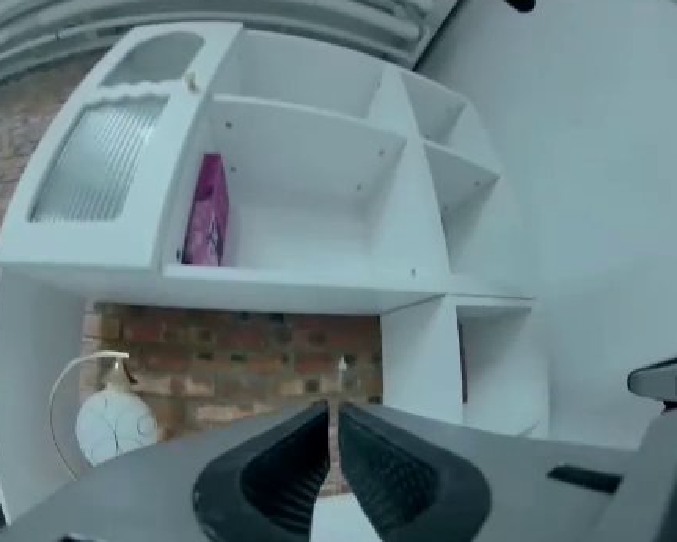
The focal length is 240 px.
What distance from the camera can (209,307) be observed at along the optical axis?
45.6 cm

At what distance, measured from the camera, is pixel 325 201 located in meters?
0.641

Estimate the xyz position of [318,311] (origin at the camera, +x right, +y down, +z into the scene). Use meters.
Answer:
(-0.045, 0.090, 0.516)

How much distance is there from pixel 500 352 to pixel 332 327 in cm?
43.9

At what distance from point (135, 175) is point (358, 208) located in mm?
534

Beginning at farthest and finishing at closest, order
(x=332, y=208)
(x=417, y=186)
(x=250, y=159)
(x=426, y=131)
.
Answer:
(x=426, y=131) > (x=332, y=208) > (x=250, y=159) > (x=417, y=186)

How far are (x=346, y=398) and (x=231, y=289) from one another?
44.0cm

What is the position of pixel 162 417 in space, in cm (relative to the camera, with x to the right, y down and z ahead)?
(-41.3, 34.0, 41.9)

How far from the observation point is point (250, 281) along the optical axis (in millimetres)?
280

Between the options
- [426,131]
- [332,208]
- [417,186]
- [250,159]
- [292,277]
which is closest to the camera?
[292,277]

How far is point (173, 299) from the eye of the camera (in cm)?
37.1

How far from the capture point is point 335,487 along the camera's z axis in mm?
470

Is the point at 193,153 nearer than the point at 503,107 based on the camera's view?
Yes

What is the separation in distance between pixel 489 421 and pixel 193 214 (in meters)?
0.815

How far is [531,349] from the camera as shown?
43.4 cm

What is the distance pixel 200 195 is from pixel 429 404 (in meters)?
0.539

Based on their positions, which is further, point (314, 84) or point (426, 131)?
point (426, 131)

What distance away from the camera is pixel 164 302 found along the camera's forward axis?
402mm

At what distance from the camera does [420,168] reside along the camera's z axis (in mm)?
438

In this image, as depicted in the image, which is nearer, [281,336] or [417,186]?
[417,186]

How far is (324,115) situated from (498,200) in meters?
0.479

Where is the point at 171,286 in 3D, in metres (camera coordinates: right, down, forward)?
(-0.232, 0.020, 0.289)

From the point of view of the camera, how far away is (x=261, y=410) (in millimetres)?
501
